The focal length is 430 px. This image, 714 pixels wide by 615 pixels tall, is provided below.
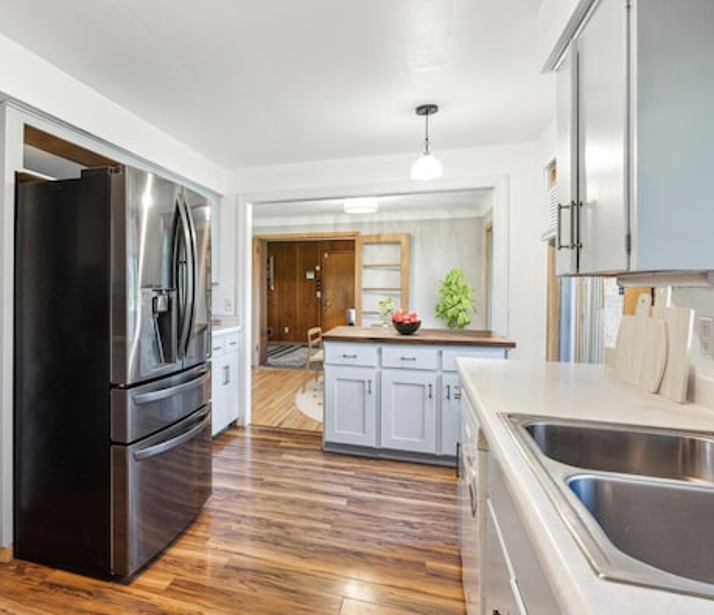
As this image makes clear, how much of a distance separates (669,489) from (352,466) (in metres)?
2.53

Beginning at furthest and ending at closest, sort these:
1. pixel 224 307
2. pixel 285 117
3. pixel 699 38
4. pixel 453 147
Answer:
pixel 224 307 → pixel 453 147 → pixel 285 117 → pixel 699 38

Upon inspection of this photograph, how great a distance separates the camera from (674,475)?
107 cm

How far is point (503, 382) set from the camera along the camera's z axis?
159 cm

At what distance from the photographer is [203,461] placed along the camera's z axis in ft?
7.86

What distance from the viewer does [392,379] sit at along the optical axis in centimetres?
316

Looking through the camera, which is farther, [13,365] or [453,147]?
[453,147]

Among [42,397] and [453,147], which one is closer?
[42,397]

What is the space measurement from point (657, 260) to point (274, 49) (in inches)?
74.4

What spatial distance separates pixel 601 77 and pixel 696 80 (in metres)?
0.25

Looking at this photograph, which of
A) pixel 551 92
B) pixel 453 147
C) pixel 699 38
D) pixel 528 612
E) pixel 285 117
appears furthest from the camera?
pixel 453 147

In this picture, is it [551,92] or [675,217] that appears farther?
[551,92]

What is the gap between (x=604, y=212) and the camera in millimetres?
1167

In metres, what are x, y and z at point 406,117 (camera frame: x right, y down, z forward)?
(0.34, -1.27, 2.79)

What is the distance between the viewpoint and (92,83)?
7.72 feet

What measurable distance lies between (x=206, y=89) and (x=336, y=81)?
2.49 ft

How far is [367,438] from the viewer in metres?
3.23

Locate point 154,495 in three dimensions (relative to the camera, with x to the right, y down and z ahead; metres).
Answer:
(-0.91, 0.85, 2.00)

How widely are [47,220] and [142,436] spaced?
1.05 m

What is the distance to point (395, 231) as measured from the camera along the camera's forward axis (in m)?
6.52

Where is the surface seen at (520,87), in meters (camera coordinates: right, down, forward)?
(0.93, -1.25, 2.34)

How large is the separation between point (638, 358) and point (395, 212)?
203 inches

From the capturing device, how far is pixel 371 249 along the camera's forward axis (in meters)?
6.70
